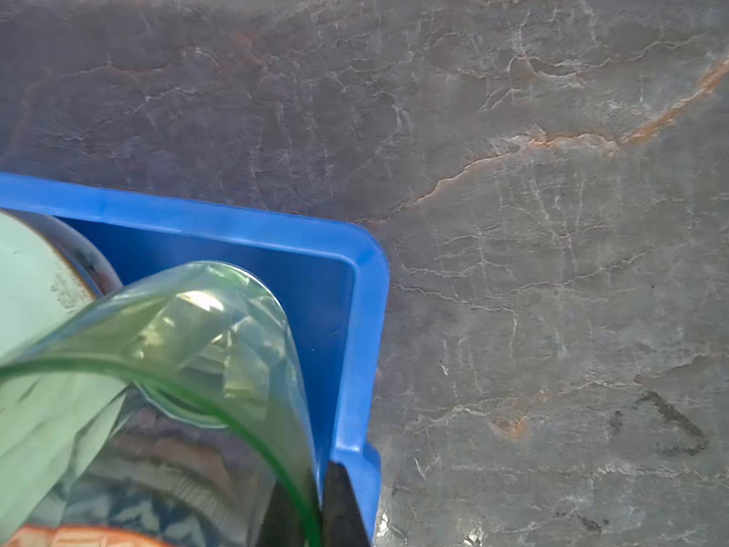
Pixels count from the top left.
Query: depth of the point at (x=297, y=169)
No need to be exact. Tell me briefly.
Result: I'd estimate 24 centimetres.
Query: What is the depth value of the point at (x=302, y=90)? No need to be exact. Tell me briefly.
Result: About 24 centimetres.
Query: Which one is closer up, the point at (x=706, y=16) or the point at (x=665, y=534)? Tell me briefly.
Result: The point at (x=706, y=16), it seems.
